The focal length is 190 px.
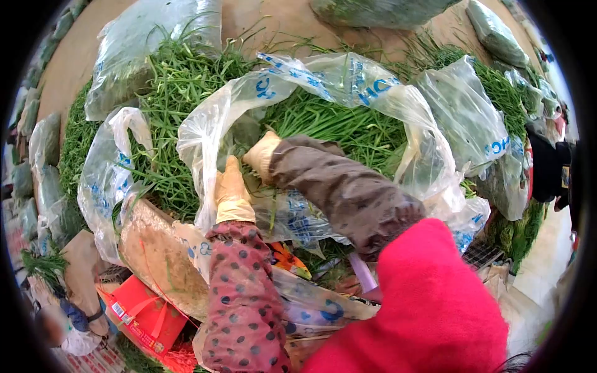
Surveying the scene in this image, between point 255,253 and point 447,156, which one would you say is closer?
point 255,253

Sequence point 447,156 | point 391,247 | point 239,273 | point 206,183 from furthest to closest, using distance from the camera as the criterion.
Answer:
point 447,156 → point 206,183 → point 239,273 → point 391,247

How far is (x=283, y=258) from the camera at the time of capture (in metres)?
0.414

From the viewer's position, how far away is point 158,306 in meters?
0.460

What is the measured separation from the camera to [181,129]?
0.846 ft

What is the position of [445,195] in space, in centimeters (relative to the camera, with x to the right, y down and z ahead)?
(39.8, 1.7, 38.2)

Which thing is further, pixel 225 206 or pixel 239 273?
pixel 225 206

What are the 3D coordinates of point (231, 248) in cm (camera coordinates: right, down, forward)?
(-8.0, 7.8, 23.2)

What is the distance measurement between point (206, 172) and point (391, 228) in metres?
0.256

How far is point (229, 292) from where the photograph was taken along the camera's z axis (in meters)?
0.205

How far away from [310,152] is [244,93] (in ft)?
0.766

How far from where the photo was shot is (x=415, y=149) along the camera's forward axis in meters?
0.413

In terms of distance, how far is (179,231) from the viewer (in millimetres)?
352

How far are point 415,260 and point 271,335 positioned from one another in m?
0.182

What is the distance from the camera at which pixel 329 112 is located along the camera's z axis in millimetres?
442

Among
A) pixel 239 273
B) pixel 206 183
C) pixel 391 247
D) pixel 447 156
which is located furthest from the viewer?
pixel 447 156

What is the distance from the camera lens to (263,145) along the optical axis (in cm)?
38.5

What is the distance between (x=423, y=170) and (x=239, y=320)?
48.6cm

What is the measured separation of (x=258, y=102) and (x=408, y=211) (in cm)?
37.5

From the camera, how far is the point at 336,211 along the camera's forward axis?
0.259 meters

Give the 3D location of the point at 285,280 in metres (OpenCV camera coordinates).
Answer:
(-0.013, 0.156, 0.299)

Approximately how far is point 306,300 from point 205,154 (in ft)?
0.913

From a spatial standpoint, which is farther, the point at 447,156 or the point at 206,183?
the point at 447,156
